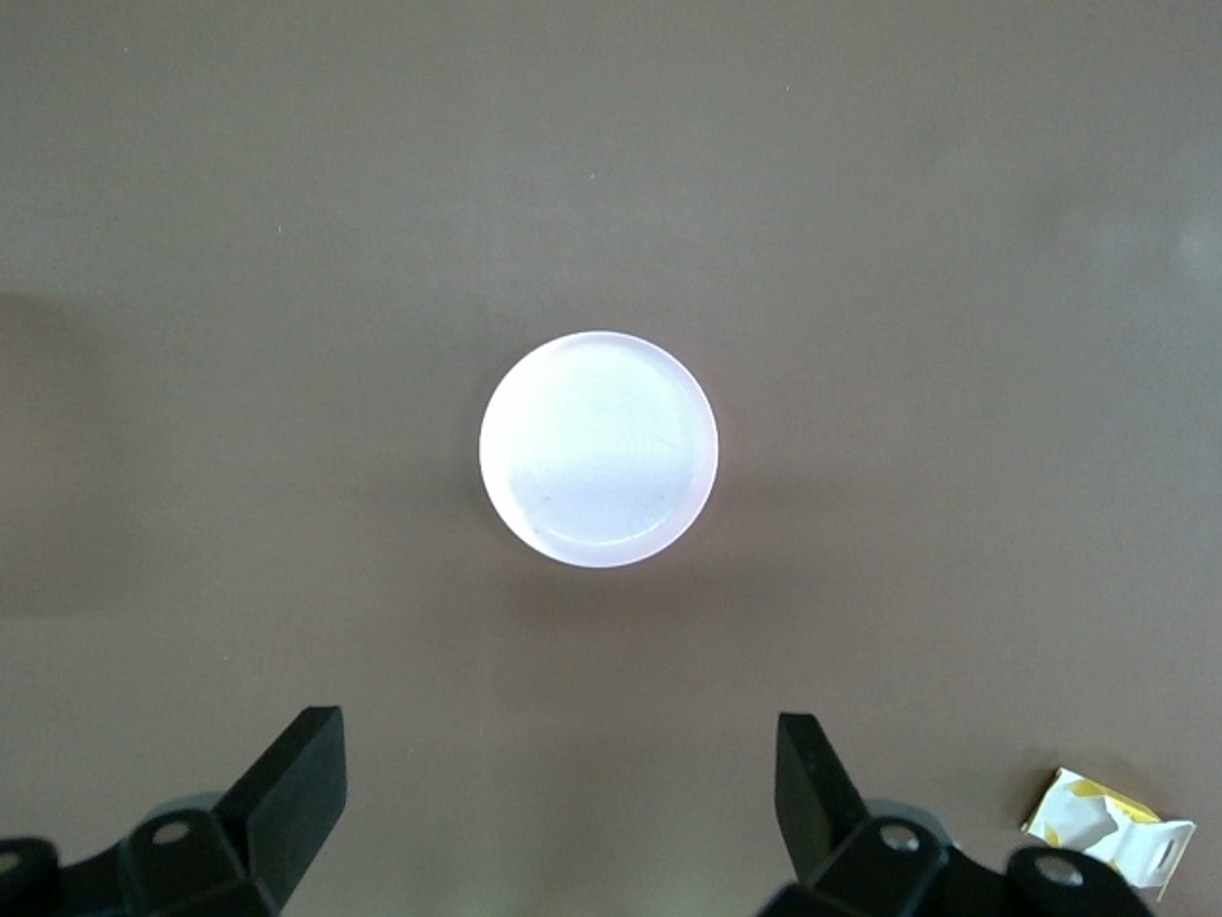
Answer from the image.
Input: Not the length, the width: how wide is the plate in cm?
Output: Approximately 18.4 cm.
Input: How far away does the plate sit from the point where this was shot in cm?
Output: 58.4 cm, roughly.
